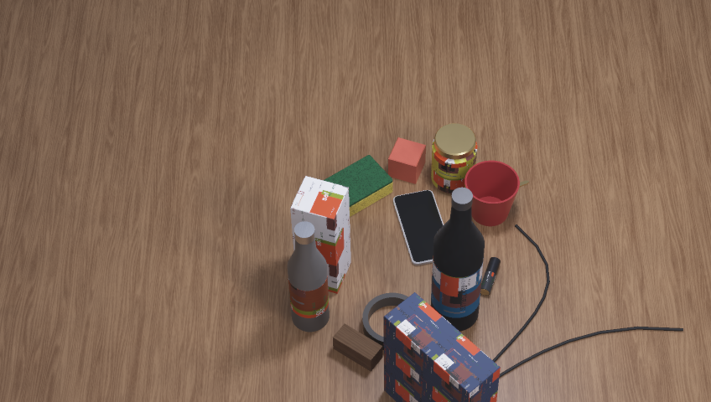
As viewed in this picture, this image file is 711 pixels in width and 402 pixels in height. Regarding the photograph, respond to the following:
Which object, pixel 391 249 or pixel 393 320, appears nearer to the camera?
pixel 393 320

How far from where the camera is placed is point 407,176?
256.2cm

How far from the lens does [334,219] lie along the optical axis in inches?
89.82

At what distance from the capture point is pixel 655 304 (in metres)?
2.419

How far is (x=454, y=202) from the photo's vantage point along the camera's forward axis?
7.135 feet

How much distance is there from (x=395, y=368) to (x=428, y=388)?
0.244 feet

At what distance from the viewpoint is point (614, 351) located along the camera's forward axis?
2.368 metres

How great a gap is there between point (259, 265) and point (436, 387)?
0.441m

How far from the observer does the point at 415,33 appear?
2783 mm

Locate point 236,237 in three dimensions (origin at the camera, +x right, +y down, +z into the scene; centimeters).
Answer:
(-19.6, 6.0, 251.1)

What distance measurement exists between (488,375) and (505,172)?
494 mm

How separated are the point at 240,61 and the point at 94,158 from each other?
326 mm

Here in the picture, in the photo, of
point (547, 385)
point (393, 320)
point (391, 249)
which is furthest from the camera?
point (391, 249)

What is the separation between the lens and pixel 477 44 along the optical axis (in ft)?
9.068

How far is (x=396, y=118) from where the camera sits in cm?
266.1

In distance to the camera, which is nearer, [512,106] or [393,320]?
[393,320]

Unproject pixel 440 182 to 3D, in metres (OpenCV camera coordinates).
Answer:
(0.141, -0.030, 2.540)
